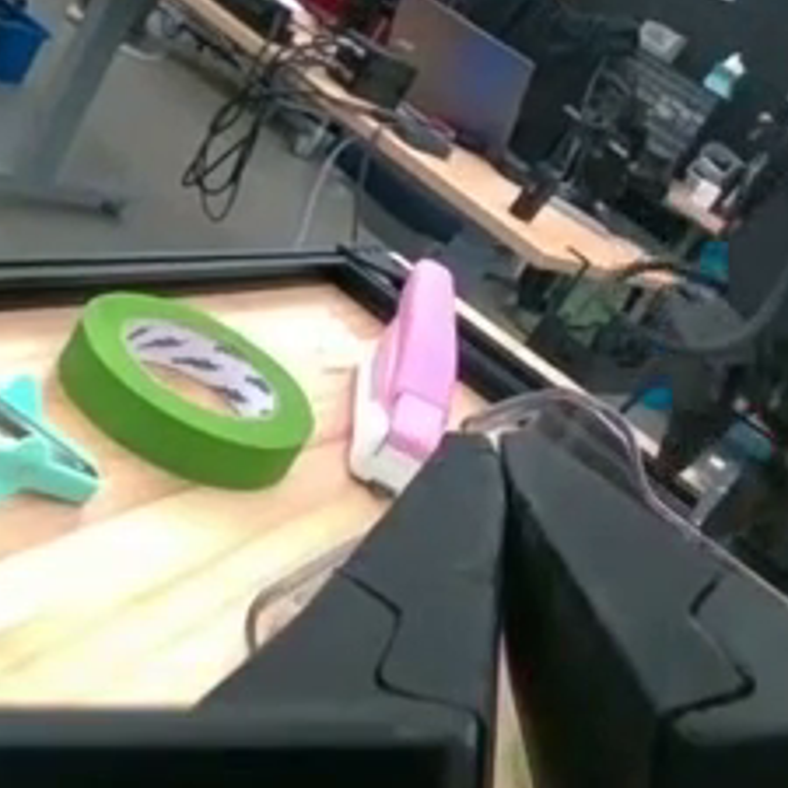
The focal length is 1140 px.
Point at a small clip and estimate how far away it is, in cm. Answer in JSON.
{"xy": [29, 460], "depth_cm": 41.1}
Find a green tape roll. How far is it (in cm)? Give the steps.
Location: (232, 446)
Edges: (77, 327), (296, 459)
Apparent size = √((296 − 77)² + (459 − 327)²) = 256 px
Real size ≈ 11.4 cm
Depth = focal length × real size ÷ apparent size = 1140 × 11.4 ÷ 256 = 50.8 cm
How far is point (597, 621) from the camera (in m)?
0.071
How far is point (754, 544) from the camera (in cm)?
71.9
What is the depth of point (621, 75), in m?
3.218
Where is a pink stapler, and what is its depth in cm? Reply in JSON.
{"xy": [404, 383], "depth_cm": 59.2}
